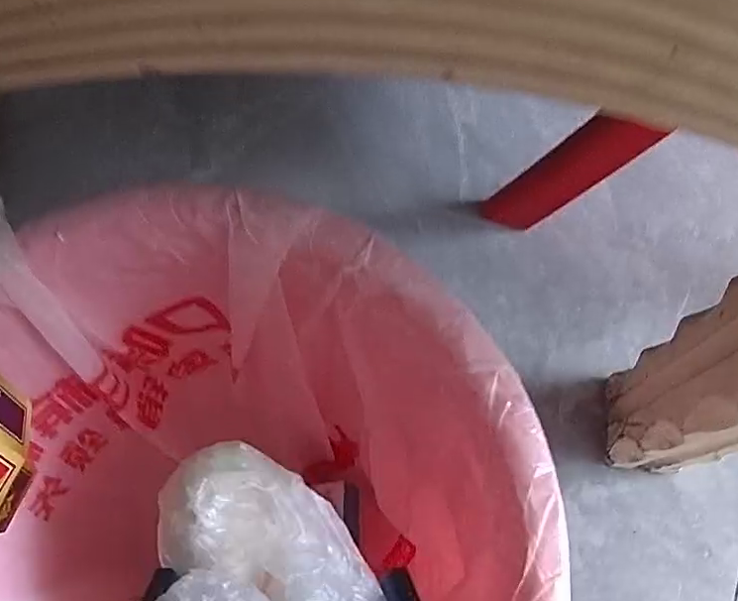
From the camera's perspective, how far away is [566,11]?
3.59 inches

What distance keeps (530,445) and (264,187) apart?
1.333 feet

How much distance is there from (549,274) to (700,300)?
0.473ft

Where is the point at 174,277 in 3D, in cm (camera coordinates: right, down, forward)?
(-7.5, -1.1, 23.0)

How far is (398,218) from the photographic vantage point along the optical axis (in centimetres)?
50.7

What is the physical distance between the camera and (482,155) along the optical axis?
533mm

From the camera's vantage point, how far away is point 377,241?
190 mm

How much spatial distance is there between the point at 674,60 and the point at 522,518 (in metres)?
0.123

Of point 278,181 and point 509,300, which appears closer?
point 509,300

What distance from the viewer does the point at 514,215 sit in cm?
48.6

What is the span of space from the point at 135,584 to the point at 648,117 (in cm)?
38.5

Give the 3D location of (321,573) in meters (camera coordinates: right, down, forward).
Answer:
(-0.008, 0.048, 0.099)

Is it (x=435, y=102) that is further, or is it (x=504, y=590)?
(x=435, y=102)

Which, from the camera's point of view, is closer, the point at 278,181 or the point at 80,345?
the point at 80,345

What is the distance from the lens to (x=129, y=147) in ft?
1.798

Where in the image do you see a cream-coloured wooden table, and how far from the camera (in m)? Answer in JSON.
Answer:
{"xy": [287, 2], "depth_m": 0.101}

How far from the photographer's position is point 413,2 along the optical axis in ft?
0.319

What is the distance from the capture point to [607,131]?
1.216 ft
